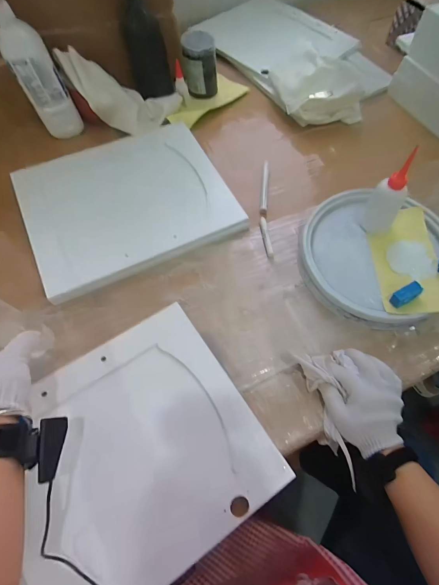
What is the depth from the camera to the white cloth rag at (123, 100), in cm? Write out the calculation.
Edges: (52, 51), (180, 106)
Real size across the line of sight: about 32.3 cm
Size in the image = sqrt((180 - 52)^2 + (106 - 51)^2) = 139 px
Focal length: about 290 px
Distance from the camera = focal length * real size / size in the image = 290 * 32.3 / 139 = 67.4 cm
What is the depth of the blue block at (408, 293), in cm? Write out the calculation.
Edges: (390, 304), (421, 286)
Real size across the line of sight: about 6.2 cm
Size in the image = sqrt((421 - 390)^2 + (304 - 286)^2) = 36 px
Distance from the camera = focal length * real size / size in the image = 290 * 6.2 / 36 = 49.9 cm
